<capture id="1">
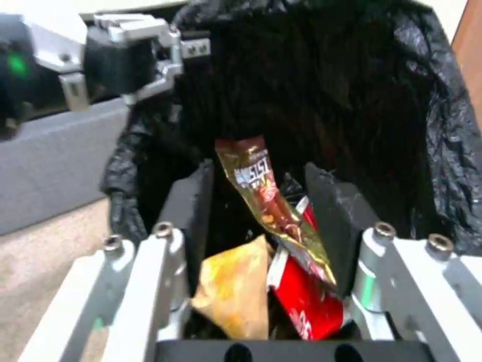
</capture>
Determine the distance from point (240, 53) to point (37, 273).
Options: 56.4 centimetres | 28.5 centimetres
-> 56.4 centimetres
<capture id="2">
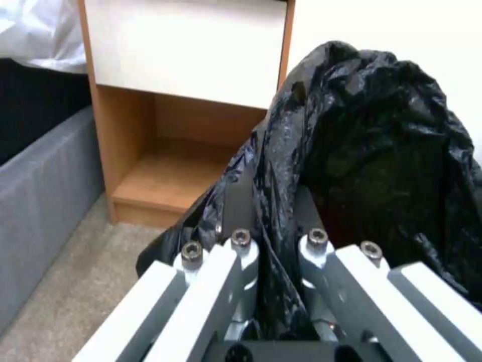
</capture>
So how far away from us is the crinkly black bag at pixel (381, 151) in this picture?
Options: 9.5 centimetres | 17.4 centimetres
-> 17.4 centimetres
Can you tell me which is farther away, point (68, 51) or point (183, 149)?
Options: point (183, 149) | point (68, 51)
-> point (183, 149)
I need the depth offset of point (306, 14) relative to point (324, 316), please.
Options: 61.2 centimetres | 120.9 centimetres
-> 61.2 centimetres
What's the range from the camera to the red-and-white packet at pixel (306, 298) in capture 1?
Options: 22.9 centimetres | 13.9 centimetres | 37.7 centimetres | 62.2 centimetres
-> 22.9 centimetres
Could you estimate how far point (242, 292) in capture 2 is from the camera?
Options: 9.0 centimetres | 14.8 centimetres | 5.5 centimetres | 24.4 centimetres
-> 9.0 centimetres
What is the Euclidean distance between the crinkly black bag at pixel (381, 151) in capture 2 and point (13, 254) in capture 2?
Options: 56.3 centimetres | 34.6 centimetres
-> 56.3 centimetres
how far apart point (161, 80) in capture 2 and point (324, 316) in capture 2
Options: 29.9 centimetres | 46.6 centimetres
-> 46.6 centimetres
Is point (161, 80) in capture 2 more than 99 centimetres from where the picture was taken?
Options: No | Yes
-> No
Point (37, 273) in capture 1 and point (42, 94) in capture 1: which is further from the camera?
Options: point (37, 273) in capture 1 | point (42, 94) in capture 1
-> point (37, 273) in capture 1
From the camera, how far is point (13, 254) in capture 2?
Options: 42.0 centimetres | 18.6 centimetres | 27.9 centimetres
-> 42.0 centimetres
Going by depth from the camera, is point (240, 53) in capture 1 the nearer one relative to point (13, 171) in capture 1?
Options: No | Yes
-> Yes
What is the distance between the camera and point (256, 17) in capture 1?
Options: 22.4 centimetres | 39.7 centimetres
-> 22.4 centimetres
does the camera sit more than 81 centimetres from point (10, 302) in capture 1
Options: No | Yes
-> No
